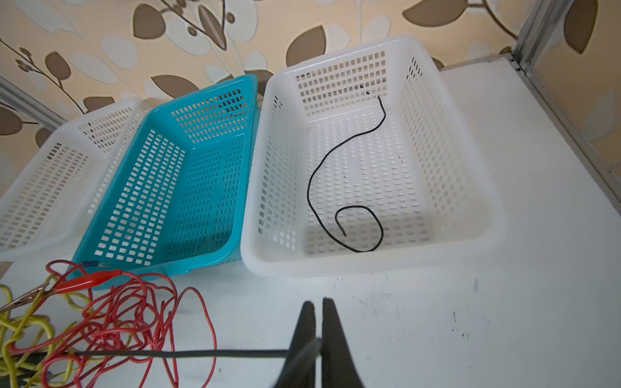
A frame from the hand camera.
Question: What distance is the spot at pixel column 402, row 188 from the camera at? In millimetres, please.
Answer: about 332 mm

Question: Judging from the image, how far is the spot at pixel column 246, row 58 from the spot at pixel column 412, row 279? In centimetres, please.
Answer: about 51.0 cm

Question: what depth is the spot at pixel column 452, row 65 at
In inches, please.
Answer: about 18.5 in

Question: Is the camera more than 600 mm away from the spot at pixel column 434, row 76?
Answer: no

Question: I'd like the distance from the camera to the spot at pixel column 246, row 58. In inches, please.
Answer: about 18.9 in

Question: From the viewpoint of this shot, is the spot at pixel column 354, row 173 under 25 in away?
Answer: yes

